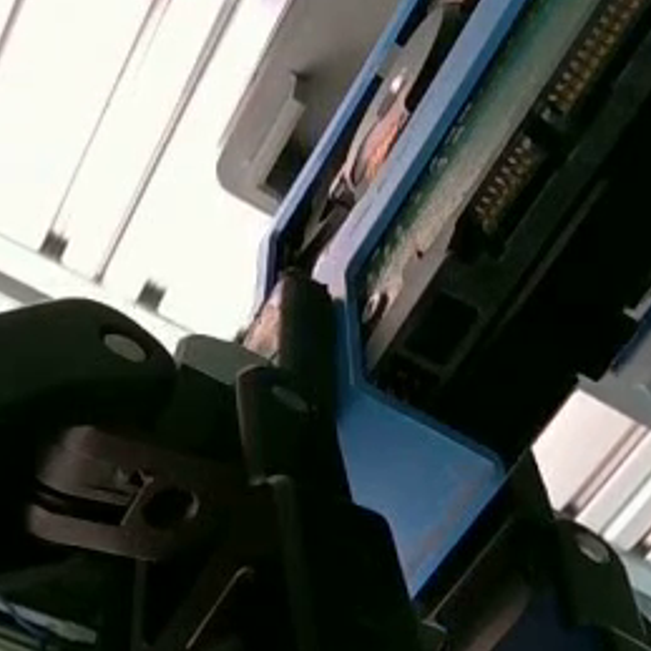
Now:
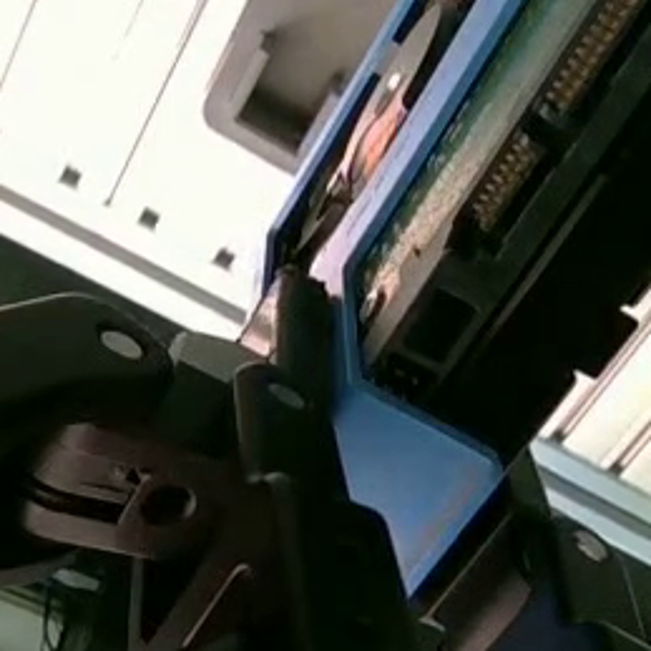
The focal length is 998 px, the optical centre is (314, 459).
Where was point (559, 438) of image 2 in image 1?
[642, 550]
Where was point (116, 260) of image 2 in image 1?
hidden
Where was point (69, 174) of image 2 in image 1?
[51, 242]
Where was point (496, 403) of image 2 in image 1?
moved
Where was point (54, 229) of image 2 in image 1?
hidden
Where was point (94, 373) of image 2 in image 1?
on the gripper
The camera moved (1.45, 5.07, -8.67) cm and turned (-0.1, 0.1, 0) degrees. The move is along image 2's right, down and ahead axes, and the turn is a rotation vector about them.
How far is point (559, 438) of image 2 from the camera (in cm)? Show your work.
Same point in image 1: (642, 550)
Lens distortion: small
With the camera's turn undone = (642, 550) rotated by (0.1, -0.1, 0) degrees = (640, 548)
Disparity in y = 548 - 438 = 110 px
Pixels from centre = 548 - 459 = 89 px
Depth = (focal length × move down - pixels from centre × move ahead) / disparity = (998 × 5.07 - 89 × (-8.67)) / 110 = (5059.86 - (-771.63)) / 110 = 5831.49 / 110 = 53.0 cm
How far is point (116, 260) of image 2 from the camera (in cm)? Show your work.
Same point in image 1: hidden, so can't triangulate
Estimated depth ≈ 47.8 cm
